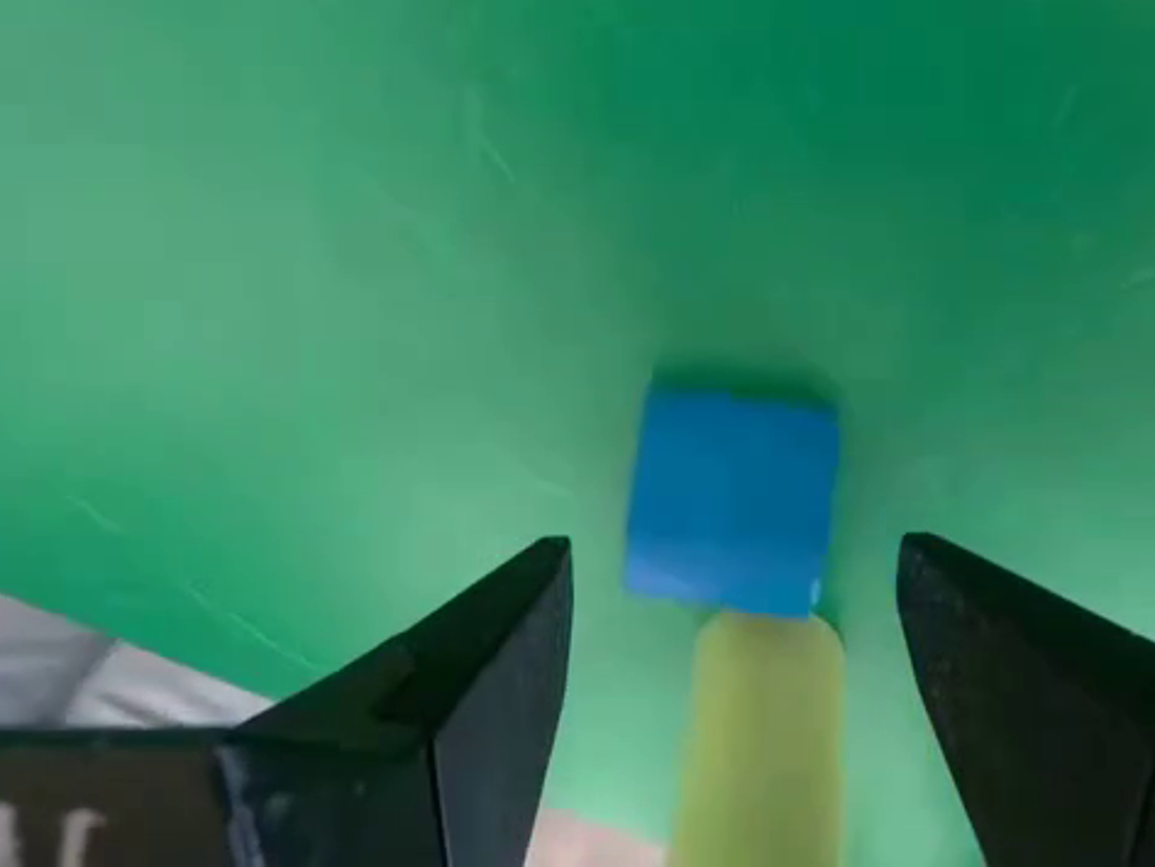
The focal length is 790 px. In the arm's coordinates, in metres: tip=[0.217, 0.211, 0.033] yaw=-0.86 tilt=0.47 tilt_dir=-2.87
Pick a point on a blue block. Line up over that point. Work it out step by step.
Blue block: at (731, 499)
Going straight down, the gripper lands at: (743, 501)
Gap right in the picture ≈ -0.002 m
Gap up in the picture ≈ -0.001 m
Picture right, in the arm's axes = (cos(yaw), sin(yaw)) = (cos(-0.86), sin(-0.86)) = (0.652, -0.758)
Picture up, in the arm's axes = (-sin(yaw), cos(yaw)) = (0.758, 0.652)
Move = gap right · picture right + gap up · picture up = -0.002 · (0.652, -0.758) + (-0.001) · (0.758, 0.652) = (-0.002, 0.001) m
Goal = tip + move = (0.217, 0.211) + (-0.002, 0.001) = (0.215, 0.212) m
Distance to move = √((-0.002)² + 0.001²) = 0.002 m
Lined up before the move (within 0.02 m)? 0.002 < 0.02, so yes
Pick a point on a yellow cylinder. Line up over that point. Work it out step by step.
Yellow cylinder: at (763, 719)
Going straight down, the gripper lands at: (743, 501)
Gap right in the picture ≈ 0.008 m
Gap up in the picture ≈ -0.036 m
Picture right, in the arm's axes = (cos(yaw), sin(yaw)) = (cos(-0.86), sin(-0.86)) = (0.652, -0.758)
Picture up, in the arm's axes = (-sin(yaw), cos(yaw)) = (0.758, 0.652)
Move = gap right · picture right + gap up · picture up = 0.008 · (0.652, -0.758) + (-0.036) · (0.758, 0.652) = (-0.022, -0.030) m
Goal = tip + move = (0.217, 0.211) + (-0.022, -0.030) = (0.195, 0.181) m
Distance to move = √((-0.022)² + (-0.030)²) = 0.037 m
Lined up before the move (within 0.02 m)? 0.037 ≥ 0.02, so no
